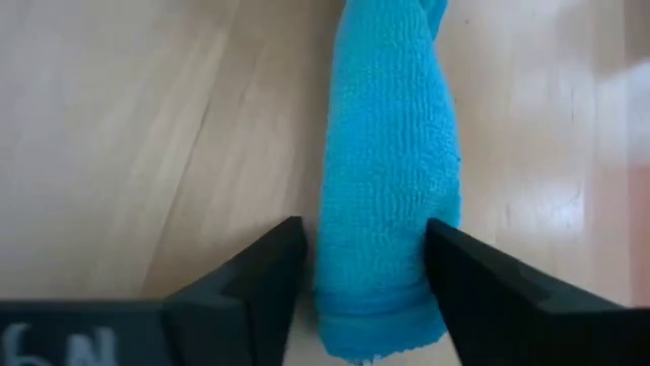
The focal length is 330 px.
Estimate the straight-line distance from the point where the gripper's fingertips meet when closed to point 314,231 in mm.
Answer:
15

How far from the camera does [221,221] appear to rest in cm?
9.7

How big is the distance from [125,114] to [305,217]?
0.060 metres

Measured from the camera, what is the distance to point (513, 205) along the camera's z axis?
0.557 ft

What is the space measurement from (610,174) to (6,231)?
0.318 m

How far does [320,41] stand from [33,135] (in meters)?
0.091

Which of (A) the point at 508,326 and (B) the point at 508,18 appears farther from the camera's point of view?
(B) the point at 508,18

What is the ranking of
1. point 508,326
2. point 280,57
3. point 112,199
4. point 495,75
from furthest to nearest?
point 495,75 > point 280,57 > point 112,199 > point 508,326

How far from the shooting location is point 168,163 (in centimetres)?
9.2

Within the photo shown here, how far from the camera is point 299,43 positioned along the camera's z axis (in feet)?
0.385

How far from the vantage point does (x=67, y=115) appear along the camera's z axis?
0.269 feet

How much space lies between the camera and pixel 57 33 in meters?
0.083

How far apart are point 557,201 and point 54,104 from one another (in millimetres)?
233

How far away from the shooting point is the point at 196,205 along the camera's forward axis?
0.308 ft

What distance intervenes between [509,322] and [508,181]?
0.126 m

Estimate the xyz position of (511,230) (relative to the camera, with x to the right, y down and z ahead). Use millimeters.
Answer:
(94, 23, 166)

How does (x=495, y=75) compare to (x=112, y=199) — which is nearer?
(x=112, y=199)

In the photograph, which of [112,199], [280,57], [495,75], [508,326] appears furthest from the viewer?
[495,75]

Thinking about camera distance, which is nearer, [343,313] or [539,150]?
[343,313]

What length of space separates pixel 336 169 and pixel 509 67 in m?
0.144

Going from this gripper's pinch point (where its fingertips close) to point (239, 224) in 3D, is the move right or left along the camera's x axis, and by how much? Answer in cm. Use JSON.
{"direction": "left", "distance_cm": 3.7}

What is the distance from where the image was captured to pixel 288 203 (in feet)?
0.353

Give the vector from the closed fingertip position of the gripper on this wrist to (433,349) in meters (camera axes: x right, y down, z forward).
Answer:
(0.032, 0.047, 0.021)

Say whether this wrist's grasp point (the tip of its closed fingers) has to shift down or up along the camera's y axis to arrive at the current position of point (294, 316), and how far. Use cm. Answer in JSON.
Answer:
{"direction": "down", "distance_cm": 2.2}

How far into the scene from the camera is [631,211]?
0.241 meters

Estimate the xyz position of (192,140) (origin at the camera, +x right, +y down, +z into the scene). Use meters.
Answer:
(-0.039, -0.013, 0.096)

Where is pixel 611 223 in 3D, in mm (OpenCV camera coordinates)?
(196, 27, 224)
